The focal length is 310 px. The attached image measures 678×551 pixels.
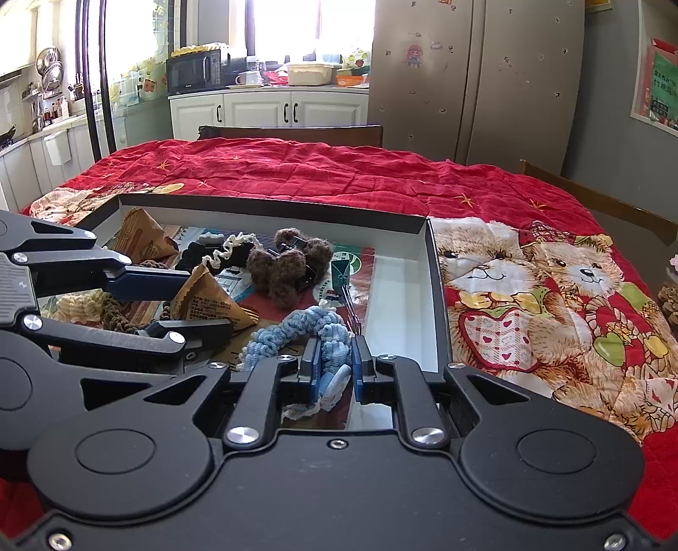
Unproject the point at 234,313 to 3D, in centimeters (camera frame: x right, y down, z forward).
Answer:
(-6.0, 2.7, 17.6)

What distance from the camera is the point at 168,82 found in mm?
1676

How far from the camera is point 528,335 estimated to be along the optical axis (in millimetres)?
186

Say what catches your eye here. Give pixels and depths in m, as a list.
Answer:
- brown crocheted bow clip (288,263): 0.195 m
- tan pyramid-shaped snack packet (208,301): 0.162 m
- red quilt (296,169): 0.422 m
- green binder clip (341,271): 0.202 m
- light blue crocheted scrunchie (296,331): 0.158 m
- shallow black-rimmed white box (271,203): 0.265 m

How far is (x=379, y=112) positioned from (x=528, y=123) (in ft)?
2.15

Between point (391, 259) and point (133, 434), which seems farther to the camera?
point (391, 259)

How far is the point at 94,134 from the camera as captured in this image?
1314 millimetres

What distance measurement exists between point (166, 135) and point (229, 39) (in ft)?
2.75

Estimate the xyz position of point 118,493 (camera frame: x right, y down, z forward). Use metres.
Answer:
(-0.035, 0.037, 0.031)

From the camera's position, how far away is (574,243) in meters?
0.30

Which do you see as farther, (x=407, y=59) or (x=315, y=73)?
(x=315, y=73)

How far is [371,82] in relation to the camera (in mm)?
1146

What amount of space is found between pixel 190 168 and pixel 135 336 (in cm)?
41.7

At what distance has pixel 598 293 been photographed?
0.23 metres

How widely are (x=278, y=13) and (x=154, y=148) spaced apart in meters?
1.92

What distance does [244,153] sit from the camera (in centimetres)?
47.9

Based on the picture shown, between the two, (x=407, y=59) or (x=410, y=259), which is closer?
(x=410, y=259)

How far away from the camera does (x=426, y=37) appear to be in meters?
0.98
